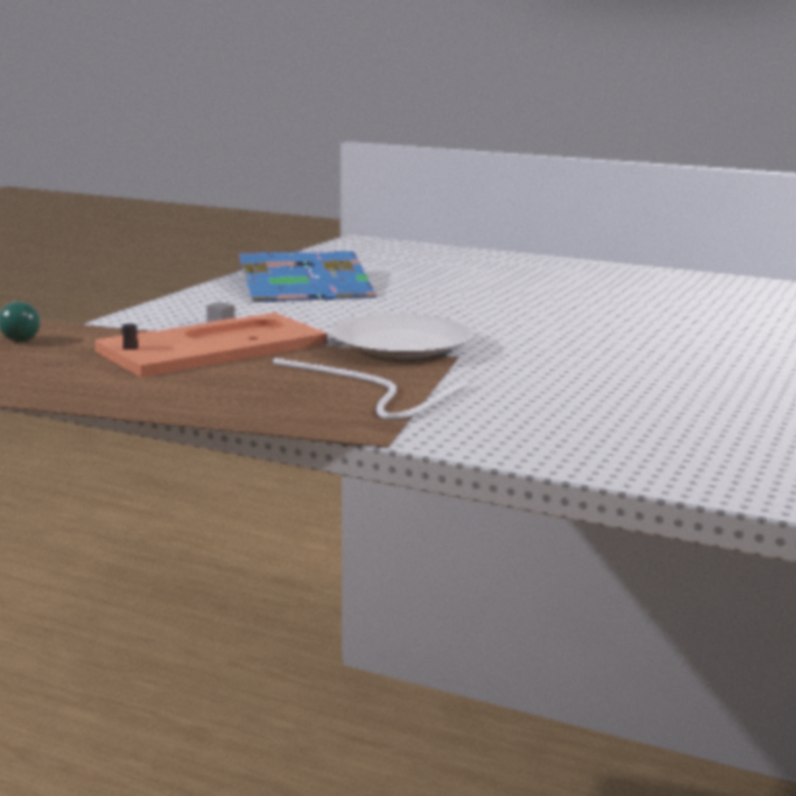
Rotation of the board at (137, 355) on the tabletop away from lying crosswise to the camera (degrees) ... 37
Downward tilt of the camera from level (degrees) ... 18
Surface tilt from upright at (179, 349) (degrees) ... 87
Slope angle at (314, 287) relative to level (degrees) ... 11
